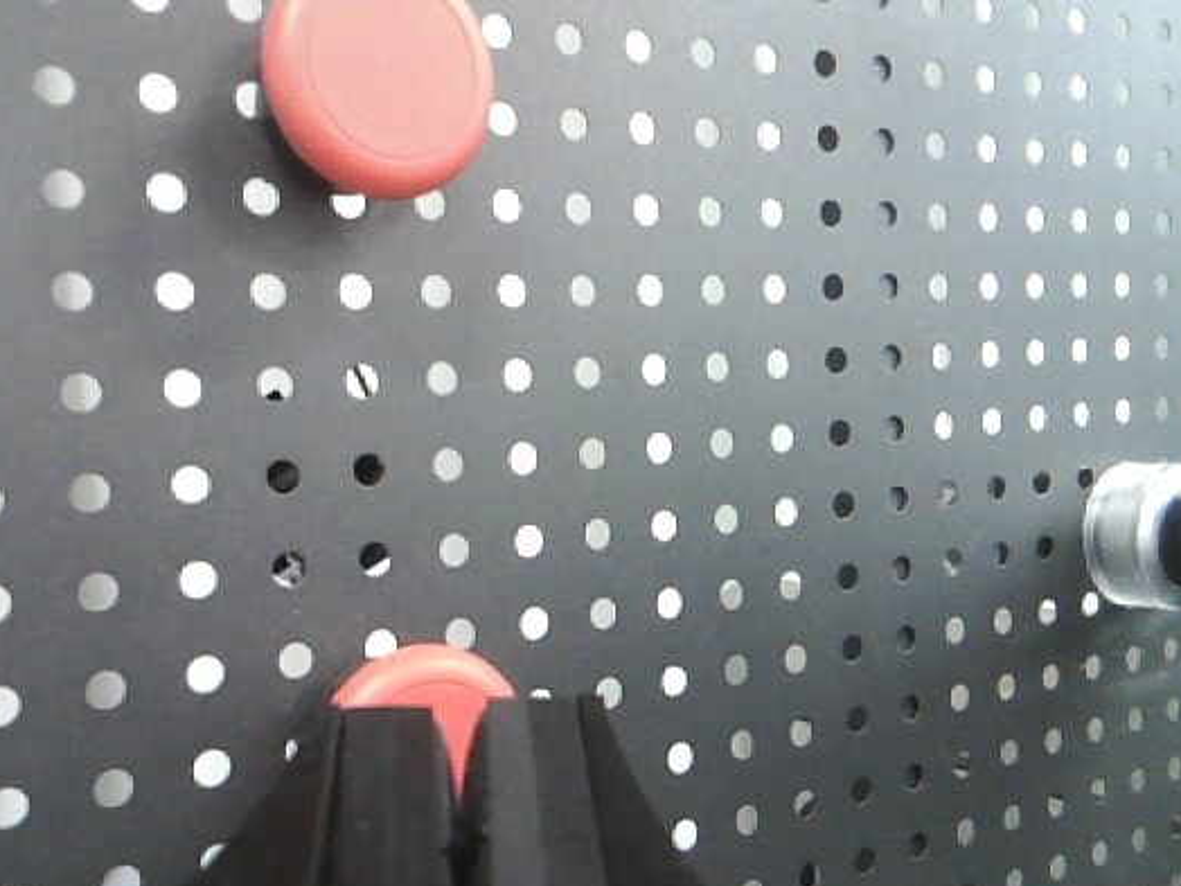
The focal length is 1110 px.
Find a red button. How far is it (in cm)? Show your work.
Position in the image: (379, 84)
Opposite edges: (269, 99), (490, 99)
Size in the image = 490 - 269 = 221 px
Real size ~ 3.3 cm
Depth = focal length * real size / size in the image = 1110 * 3.3 / 221 = 16.6 cm
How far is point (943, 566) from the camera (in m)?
0.255
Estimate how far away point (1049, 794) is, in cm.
27.3
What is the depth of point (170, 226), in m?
0.178
